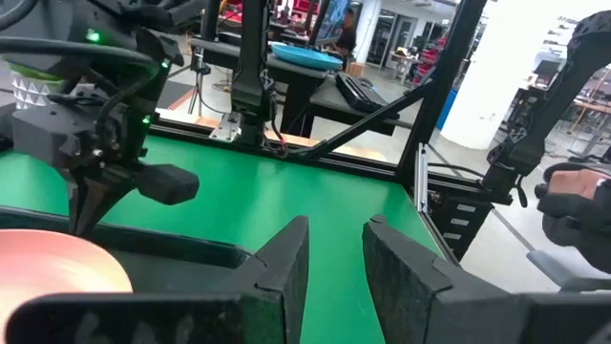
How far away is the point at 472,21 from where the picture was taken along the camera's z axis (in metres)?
0.558

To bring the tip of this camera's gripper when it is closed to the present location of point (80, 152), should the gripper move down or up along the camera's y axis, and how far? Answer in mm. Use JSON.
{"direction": "up", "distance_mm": 38}

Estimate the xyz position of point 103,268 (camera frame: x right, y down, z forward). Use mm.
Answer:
(-202, 92, 301)

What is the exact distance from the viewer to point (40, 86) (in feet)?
1.453

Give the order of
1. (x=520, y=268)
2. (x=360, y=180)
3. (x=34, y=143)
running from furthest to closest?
(x=520, y=268) > (x=360, y=180) > (x=34, y=143)

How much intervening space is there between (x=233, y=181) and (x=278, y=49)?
24.65 inches

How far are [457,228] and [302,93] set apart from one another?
0.631 meters

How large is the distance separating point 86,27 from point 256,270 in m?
0.245

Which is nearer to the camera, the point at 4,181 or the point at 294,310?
the point at 294,310

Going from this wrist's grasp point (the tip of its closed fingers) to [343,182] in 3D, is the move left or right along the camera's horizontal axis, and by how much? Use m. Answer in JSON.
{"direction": "right", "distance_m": 0.065}

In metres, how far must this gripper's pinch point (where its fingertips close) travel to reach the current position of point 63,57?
0.231

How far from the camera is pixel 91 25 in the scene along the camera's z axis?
0.721 feet

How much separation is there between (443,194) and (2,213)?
2.618 feet

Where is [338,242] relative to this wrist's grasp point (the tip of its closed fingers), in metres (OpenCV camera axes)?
(0.036, 0.084, 0.368)

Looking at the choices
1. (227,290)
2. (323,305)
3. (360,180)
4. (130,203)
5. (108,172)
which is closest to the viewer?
(227,290)

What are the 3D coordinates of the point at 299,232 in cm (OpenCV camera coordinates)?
(-0.3, 1.7, 9.0)

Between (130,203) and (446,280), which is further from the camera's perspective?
(130,203)

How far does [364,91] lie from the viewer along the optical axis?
118.9 centimetres

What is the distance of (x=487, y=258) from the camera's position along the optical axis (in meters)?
2.231

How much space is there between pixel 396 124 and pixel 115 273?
0.944 metres

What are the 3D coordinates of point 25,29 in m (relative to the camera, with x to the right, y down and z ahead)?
(-0.195, -0.101, 0.212)

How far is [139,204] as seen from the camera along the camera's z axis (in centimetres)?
44.6

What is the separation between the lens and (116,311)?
1.41 inches

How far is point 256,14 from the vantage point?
1.700 feet

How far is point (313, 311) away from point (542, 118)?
2.079 feet

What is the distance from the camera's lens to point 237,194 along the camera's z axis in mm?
529

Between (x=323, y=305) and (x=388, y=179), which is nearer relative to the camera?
(x=323, y=305)
